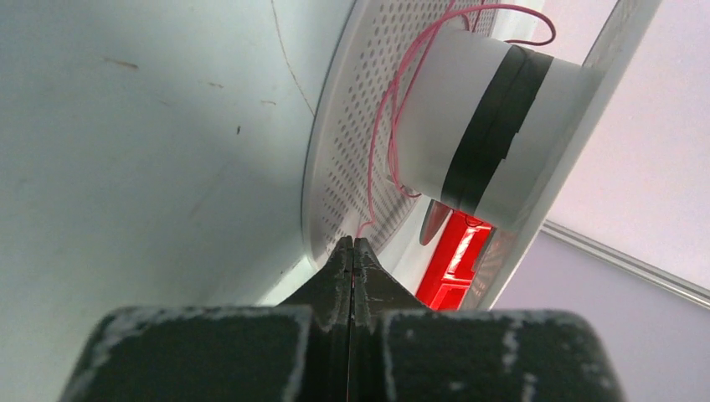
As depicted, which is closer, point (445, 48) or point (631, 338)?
point (445, 48)

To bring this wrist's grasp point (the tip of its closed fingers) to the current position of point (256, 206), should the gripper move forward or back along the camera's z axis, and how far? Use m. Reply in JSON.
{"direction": "back", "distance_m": 0.050}

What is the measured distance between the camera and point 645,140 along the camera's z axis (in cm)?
55.8

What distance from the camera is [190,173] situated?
0.07 m

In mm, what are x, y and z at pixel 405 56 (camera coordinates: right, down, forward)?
(18, -53, 132)

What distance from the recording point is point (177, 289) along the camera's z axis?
85mm

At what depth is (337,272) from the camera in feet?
0.34

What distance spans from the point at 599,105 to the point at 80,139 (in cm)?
9.4

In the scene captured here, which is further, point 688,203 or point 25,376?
point 688,203

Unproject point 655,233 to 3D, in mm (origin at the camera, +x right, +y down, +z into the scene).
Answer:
(621, 67, 744)

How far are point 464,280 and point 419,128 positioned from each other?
1.680 ft

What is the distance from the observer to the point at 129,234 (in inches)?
2.65

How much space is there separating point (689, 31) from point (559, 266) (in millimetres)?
627

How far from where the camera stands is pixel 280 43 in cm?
8.0

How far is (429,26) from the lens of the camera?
5.45 inches

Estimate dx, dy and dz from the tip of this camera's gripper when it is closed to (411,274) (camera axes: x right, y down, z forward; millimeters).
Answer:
(72, 77, 324)

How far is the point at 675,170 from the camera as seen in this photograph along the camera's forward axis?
580mm

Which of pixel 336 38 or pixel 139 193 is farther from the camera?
pixel 336 38

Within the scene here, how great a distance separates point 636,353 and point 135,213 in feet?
3.43

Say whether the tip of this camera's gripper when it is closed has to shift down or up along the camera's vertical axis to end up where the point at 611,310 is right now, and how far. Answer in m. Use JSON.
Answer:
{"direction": "down", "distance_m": 0.239}

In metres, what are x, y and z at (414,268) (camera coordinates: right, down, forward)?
(0.077, 0.090, 0.483)

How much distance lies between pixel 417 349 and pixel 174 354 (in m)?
0.02

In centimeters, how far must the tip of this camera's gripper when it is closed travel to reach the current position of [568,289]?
91.9

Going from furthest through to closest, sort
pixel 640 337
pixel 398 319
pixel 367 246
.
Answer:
1. pixel 640 337
2. pixel 367 246
3. pixel 398 319

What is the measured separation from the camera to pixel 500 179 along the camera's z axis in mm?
139

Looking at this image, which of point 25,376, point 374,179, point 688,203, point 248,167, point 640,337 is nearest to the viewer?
point 25,376

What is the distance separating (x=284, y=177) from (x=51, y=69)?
0.06 metres
